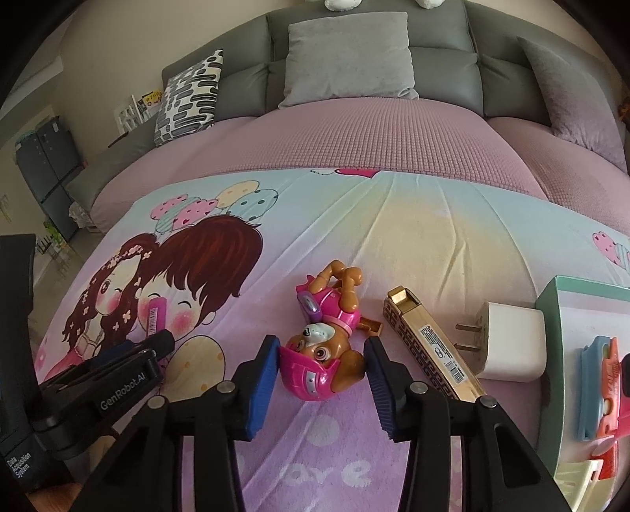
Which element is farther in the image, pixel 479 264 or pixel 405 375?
pixel 479 264

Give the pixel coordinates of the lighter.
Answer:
(155, 316)

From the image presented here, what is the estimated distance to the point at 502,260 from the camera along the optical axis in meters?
0.147

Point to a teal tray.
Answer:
(552, 300)

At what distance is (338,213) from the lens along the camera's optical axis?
210 mm

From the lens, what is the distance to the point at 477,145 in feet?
0.959

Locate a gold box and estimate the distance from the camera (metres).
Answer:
(428, 347), 0.111 metres

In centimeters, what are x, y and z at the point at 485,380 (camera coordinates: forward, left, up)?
(10.6, -9.5, -5.9)

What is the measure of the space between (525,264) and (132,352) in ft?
0.924

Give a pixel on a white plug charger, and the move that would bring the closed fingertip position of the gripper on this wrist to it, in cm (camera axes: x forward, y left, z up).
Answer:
[512, 342], offset (-3.5, -10.1, 0.3)

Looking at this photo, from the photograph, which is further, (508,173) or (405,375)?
(508,173)

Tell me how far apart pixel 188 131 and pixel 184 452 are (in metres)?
1.027

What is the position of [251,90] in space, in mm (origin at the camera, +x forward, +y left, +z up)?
(718, 267, 742)

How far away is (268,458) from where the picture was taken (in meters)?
0.105

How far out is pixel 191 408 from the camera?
69 millimetres

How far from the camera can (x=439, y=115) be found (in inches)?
15.51

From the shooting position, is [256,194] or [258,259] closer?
[258,259]

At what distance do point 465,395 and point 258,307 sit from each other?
139mm

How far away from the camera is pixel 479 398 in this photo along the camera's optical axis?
65 mm

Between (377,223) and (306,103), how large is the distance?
0.579m

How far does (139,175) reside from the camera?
0.601 meters
